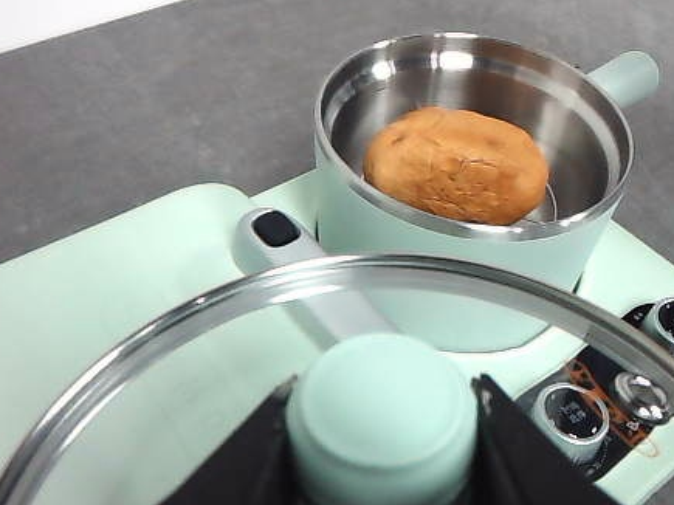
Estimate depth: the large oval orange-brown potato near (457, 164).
13.1 inches
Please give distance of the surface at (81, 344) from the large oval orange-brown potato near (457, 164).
7.4 inches
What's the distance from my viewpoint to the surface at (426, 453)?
4.0 inches
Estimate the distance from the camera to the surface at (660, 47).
25.8 inches
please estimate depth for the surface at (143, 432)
11.4 inches
